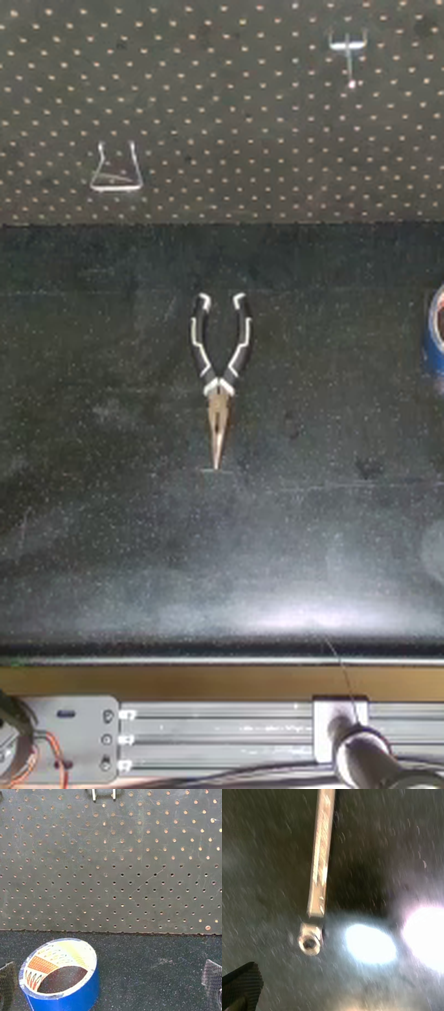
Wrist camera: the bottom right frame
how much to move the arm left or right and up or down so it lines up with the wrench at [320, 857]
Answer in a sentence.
In the plane perpendicular to the gripper's axis, the tool must move to align with the wrench at [320, 857] by 1.3 inches left and 1.3 inches up.
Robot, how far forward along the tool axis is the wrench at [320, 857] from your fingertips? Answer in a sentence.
The gripper's remaining advance to be level with the wrench at [320, 857] is 3.6 inches.
